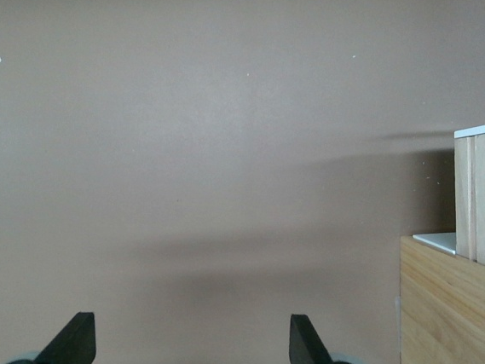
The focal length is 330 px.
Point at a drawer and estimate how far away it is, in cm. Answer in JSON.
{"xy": [470, 196], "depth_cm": 40.5}
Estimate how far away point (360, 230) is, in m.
0.536
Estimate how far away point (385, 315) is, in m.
0.549
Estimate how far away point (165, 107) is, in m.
0.526
